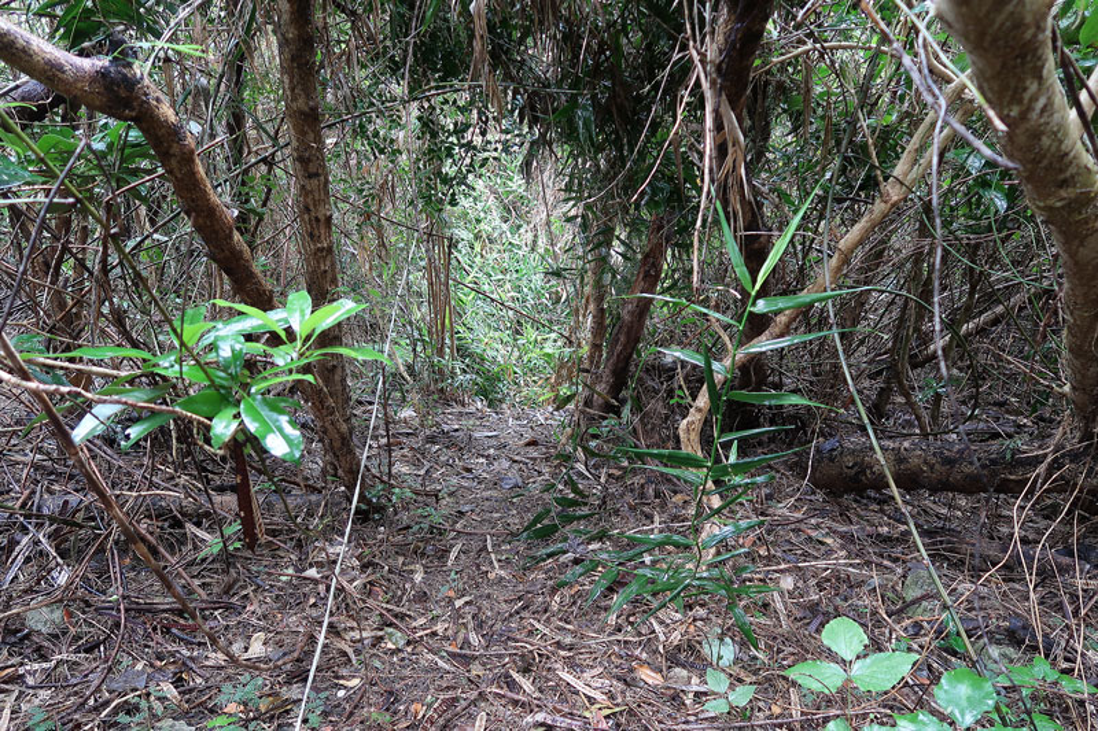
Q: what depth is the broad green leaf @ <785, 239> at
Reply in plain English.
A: It's 1.09 m away.
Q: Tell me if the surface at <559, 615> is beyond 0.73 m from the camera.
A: Yes.
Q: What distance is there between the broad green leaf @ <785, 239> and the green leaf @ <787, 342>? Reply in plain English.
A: About 0.16 m.
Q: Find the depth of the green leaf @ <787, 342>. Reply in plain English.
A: Maybe 1.07 m.
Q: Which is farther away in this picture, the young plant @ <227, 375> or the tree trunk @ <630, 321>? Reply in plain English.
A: That's the tree trunk.
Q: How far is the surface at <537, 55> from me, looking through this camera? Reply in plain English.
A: Its depth is about 1.97 m.
